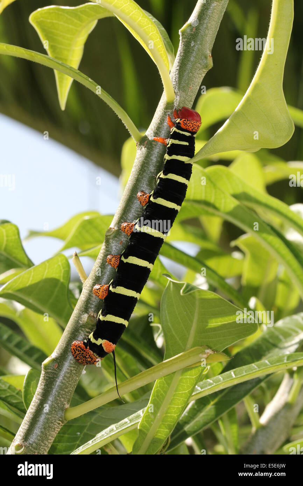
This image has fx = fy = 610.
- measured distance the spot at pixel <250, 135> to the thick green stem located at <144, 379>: 11 centimeters
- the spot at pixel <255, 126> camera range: 24 centimeters
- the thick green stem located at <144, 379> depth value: 25 centimeters
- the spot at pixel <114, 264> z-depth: 25 centimeters
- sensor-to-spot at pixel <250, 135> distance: 24 centimeters
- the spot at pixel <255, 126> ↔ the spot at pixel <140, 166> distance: 5 centimeters
